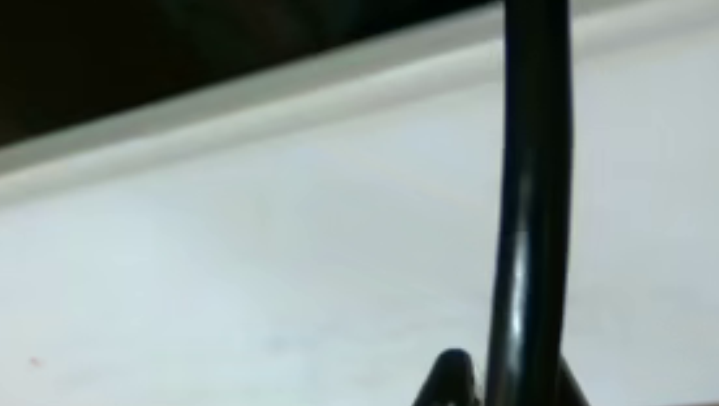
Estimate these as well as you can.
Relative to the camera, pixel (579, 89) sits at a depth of 20 inches.
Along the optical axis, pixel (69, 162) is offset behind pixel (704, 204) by 5 inches.
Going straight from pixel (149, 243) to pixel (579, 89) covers 15 inches.
